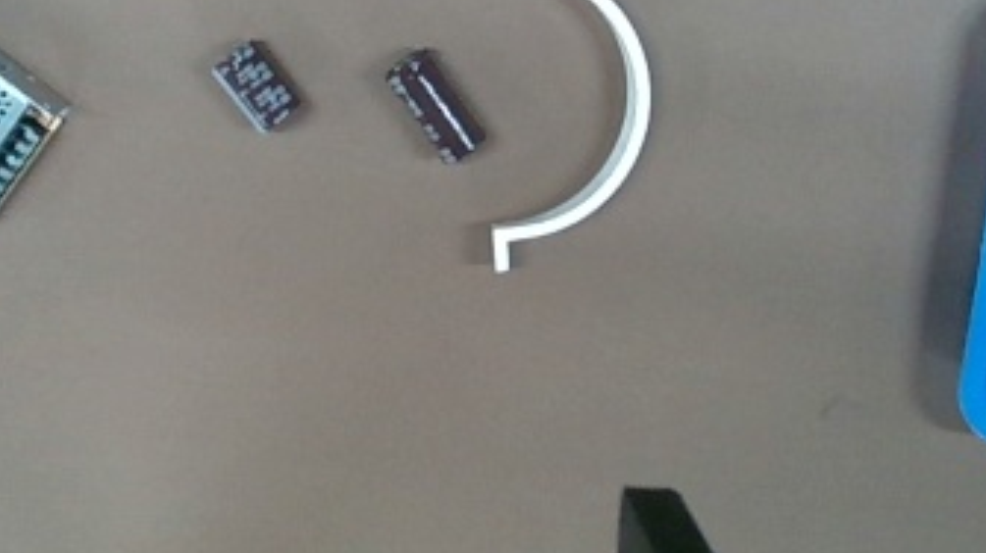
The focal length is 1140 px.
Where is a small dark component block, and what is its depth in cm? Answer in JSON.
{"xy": [419, 77], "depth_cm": 62.7}
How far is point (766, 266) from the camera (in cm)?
66.8
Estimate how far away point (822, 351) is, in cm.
67.7
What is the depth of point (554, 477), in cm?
69.9
